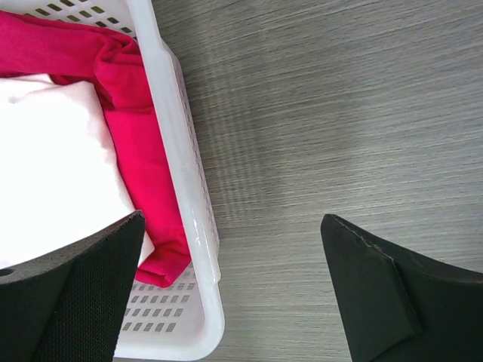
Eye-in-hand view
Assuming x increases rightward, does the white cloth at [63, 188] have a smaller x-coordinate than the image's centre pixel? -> Yes
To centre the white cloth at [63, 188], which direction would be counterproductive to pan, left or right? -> Right
